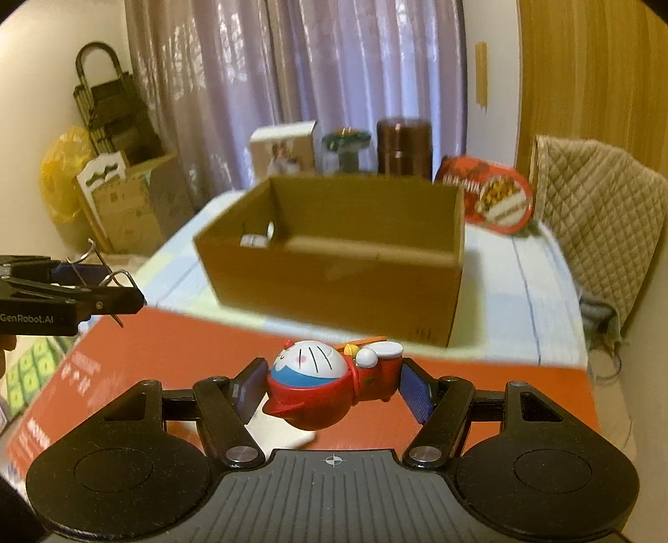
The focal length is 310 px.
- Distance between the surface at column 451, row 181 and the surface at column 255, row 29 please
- 132.9 cm
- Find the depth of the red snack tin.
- 52.0 cm
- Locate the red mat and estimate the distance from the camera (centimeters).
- column 175, row 355, 39.3 cm
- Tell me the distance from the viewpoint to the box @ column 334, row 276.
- 33.2 cm
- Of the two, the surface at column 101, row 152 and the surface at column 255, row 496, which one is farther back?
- The surface at column 101, row 152
